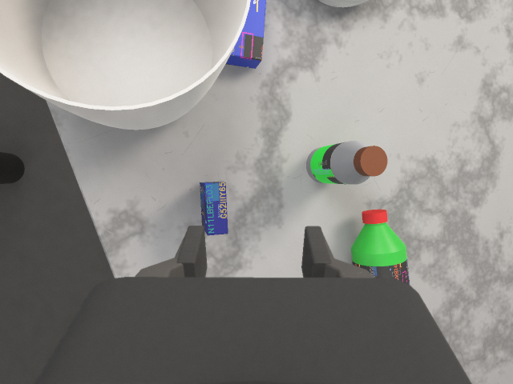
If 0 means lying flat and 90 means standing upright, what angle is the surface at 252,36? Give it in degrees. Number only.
0

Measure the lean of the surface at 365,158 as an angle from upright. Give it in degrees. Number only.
89

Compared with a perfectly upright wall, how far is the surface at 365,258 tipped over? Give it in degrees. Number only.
29

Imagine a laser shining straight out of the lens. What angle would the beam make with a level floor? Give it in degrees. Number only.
76

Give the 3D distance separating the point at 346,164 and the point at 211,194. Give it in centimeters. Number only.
14.3

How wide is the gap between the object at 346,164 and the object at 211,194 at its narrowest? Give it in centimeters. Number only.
11.7

